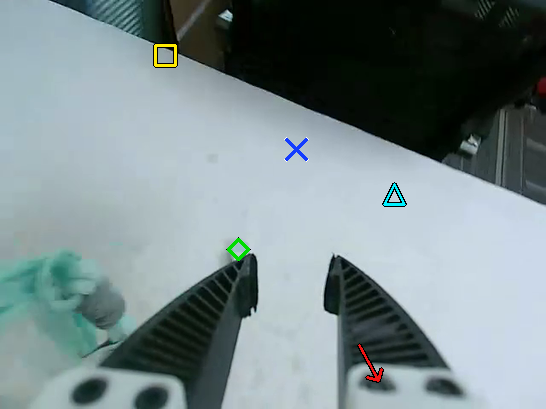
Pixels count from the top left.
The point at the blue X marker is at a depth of 418 millimeters.
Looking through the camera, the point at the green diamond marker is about 348 millimeters away.
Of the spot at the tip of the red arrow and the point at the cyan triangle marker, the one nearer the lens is the spot at the tip of the red arrow.
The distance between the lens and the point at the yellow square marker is 455 millimeters.
